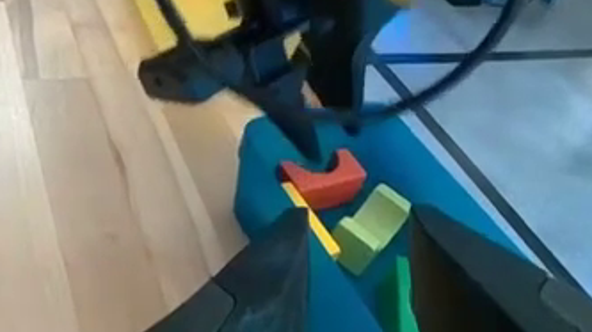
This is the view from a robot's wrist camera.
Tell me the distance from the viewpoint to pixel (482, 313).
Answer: Close to 2.8in.
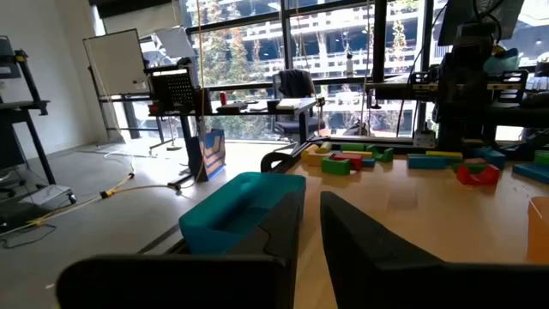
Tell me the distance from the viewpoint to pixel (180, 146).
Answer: Close to 162.0in.
